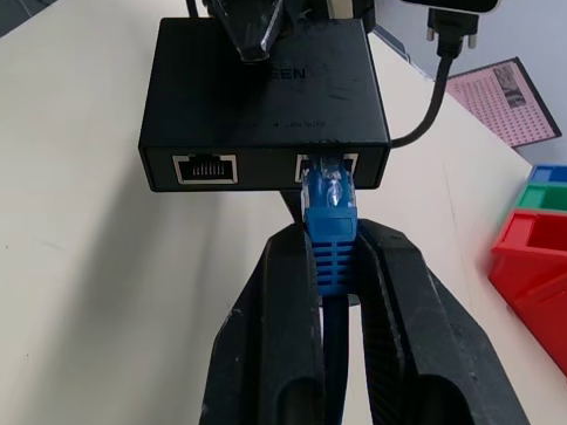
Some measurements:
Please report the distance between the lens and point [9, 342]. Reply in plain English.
Looking through the camera, point [9, 342] is about 16.9 cm away.

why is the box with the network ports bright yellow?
it isn't yellow, it's black.

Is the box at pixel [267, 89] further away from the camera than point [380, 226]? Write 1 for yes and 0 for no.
1

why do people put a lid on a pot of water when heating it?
the lid traps heat so the water boils faster.

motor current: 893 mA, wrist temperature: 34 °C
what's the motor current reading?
893 mA

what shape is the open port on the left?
it's roughly rectangular.

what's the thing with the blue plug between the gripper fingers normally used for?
it's normally used to connect devices to a wired network.

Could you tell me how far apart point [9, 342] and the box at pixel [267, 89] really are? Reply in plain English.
The 3D distance between point [9, 342] and the box at pixel [267, 89] comes to 13.5 cm.

